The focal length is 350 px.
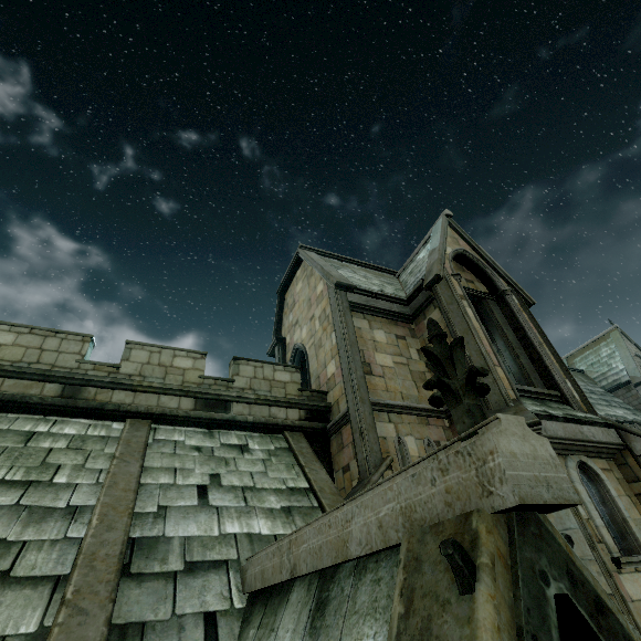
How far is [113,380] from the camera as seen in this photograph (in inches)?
345

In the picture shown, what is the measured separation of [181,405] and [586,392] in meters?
28.8

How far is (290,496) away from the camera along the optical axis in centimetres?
748

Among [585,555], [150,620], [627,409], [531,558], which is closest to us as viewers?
[531,558]

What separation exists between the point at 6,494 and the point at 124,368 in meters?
3.96

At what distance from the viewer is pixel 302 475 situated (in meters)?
8.38

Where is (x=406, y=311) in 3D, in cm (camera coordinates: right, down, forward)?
(301, -33, 1267)

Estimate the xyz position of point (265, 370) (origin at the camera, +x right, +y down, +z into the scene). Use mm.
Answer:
(-1734, 1576, 11045)

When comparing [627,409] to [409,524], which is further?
[627,409]

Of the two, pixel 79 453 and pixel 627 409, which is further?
pixel 627 409

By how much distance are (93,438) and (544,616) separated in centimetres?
861

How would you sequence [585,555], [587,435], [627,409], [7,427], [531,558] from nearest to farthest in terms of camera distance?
[531,558] < [585,555] < [7,427] < [587,435] < [627,409]

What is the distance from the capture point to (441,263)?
11898mm

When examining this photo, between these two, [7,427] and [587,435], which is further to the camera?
[587,435]

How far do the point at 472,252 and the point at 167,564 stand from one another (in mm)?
13588

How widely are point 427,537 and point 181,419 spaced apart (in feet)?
27.1

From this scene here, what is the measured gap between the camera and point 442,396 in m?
2.38

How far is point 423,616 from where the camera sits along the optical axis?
1830 millimetres

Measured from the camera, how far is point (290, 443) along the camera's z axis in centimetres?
958

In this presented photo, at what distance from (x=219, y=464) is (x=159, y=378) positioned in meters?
3.07

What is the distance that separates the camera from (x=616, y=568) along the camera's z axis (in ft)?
24.1

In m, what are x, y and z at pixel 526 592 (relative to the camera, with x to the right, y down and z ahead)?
(0.89, 1.18, 1.60)

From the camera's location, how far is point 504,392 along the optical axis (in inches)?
359
